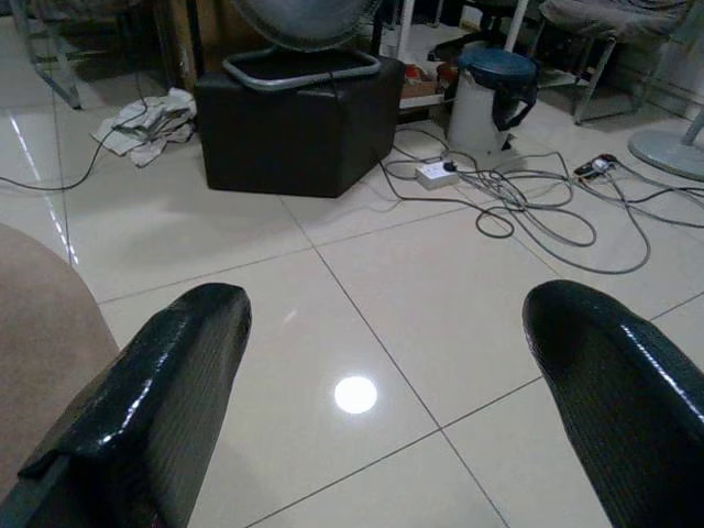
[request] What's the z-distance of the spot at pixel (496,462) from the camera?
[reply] 0.799 metres
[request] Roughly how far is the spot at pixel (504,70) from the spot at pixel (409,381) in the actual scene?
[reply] 1.049 metres
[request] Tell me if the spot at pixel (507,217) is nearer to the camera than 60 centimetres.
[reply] no
